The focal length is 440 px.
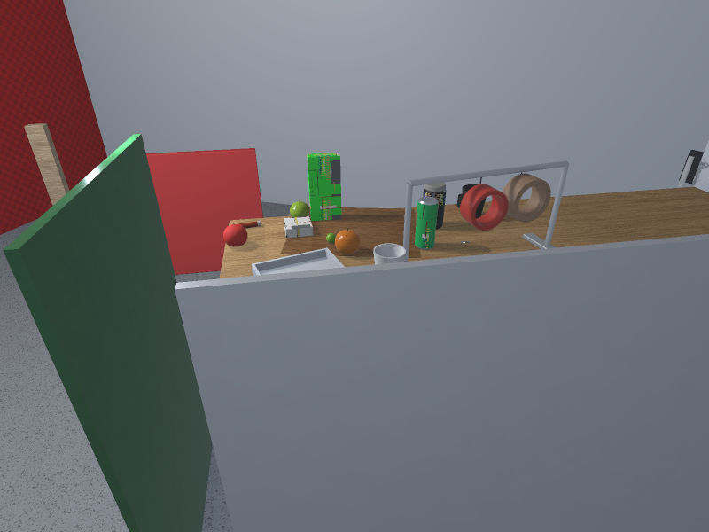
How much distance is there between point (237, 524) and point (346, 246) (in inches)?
27.14

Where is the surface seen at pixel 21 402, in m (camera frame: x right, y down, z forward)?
(-1.488, 0.612, 1.966)

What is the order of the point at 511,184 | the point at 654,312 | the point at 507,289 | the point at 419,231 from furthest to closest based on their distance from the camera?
the point at 419,231, the point at 511,184, the point at 654,312, the point at 507,289

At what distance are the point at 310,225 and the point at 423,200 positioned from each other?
33.0 cm

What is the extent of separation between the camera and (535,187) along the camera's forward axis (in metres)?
1.049

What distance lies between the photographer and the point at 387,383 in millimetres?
857

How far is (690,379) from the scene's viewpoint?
3.350 feet

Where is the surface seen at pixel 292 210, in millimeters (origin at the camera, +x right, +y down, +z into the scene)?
(-188, -167, 1325)

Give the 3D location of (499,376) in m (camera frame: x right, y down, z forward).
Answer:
(0.297, 0.227, 0.903)

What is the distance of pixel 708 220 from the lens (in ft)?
4.400

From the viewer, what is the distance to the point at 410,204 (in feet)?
3.161

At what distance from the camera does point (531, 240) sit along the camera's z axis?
120.8 cm

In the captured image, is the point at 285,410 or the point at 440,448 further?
the point at 440,448

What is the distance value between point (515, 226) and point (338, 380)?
0.773m

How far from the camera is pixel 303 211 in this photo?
1320mm

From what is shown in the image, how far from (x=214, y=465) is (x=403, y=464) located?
3.296ft

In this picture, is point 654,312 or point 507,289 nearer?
point 507,289

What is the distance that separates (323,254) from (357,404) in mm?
414

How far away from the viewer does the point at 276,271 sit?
1077 mm

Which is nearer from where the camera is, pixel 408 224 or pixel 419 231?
pixel 408 224

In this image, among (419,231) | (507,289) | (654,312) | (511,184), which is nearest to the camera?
(507,289)

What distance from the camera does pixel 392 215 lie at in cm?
138.7

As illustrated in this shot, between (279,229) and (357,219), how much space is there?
0.790 feet
